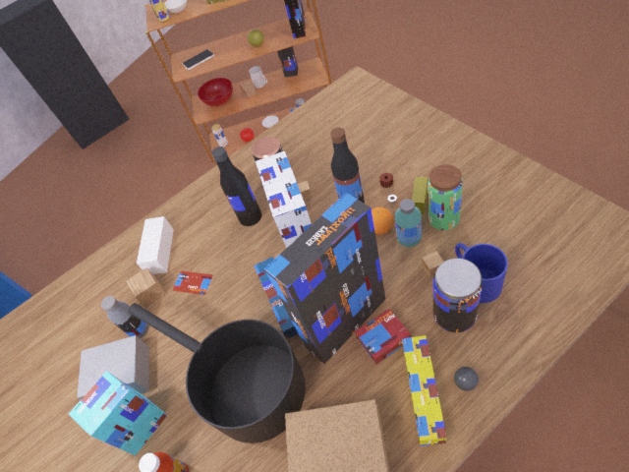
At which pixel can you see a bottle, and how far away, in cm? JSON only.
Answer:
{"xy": [237, 189], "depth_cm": 110.6}

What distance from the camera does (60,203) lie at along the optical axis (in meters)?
2.835

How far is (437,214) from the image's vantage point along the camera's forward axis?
41.47 inches

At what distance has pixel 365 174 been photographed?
1.239m

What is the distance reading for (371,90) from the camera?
55.89 inches

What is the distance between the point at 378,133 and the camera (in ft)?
4.312

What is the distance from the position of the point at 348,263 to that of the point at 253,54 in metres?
1.824

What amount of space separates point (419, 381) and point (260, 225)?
54.1 cm

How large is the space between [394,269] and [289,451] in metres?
0.440

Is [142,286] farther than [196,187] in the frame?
No

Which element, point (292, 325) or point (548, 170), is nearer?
point (292, 325)

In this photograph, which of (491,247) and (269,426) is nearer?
(269,426)

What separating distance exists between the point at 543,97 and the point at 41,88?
2.721m

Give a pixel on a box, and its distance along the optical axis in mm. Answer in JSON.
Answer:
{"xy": [118, 362], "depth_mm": 993}

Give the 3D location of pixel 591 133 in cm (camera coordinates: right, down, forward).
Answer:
(134.2, -49.8, 238.3)

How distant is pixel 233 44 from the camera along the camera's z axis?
2442 millimetres

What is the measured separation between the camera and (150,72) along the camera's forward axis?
3.445 meters

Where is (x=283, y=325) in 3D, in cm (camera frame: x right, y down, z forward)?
(-6.3, 18.2, 99.4)

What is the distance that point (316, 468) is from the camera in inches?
30.58
